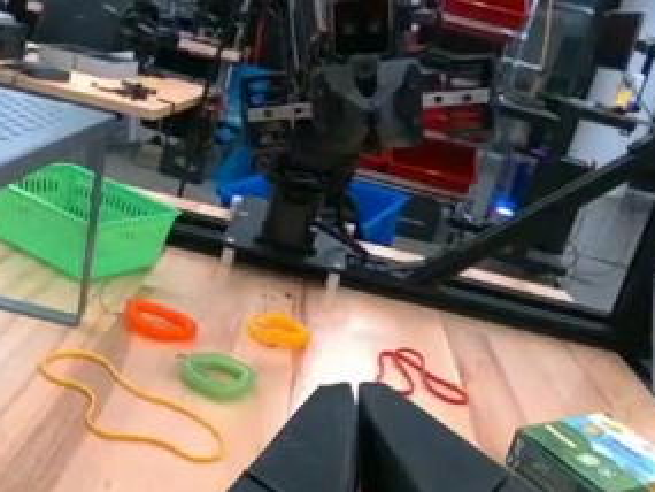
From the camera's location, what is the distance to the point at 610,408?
24.96 inches

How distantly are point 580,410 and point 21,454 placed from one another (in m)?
0.437

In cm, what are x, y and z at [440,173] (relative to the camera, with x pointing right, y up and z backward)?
(59.2, 38.0, -403.5)

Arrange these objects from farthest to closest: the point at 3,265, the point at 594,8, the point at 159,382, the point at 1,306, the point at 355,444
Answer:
1. the point at 594,8
2. the point at 3,265
3. the point at 1,306
4. the point at 159,382
5. the point at 355,444

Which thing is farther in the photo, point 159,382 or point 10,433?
point 159,382

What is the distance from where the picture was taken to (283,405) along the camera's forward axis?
19.64 inches

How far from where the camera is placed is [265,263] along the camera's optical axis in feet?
2.461

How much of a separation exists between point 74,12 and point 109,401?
247.8 cm

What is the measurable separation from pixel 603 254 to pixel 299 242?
355.2 centimetres

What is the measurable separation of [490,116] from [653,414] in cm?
30.1

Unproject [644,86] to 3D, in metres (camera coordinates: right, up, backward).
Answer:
(1.631, 0.819, -3.971)

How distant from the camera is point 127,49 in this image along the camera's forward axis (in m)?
2.546

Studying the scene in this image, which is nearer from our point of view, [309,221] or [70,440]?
[70,440]

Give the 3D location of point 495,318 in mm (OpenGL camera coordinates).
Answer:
(171, -75, -771)

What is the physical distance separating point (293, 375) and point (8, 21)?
1.961 meters

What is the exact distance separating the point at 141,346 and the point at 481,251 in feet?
1.231

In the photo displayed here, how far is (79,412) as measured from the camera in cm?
42.9

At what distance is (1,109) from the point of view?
0.430 m

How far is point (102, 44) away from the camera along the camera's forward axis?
2550mm

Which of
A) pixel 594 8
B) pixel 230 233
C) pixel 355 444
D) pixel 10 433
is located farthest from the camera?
pixel 594 8

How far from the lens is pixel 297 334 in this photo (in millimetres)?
609

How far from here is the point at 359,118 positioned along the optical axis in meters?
0.504

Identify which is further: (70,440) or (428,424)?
(70,440)
